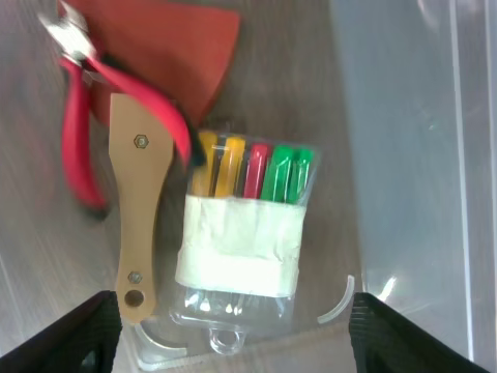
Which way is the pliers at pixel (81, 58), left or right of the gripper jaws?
The answer is left.
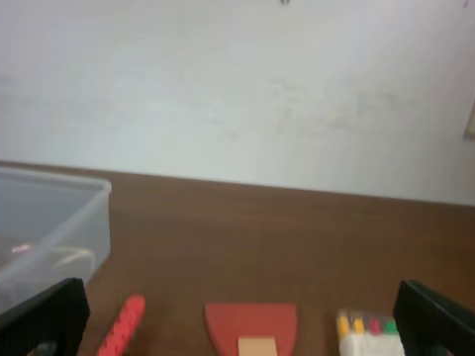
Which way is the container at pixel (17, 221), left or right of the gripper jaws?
The answer is left.
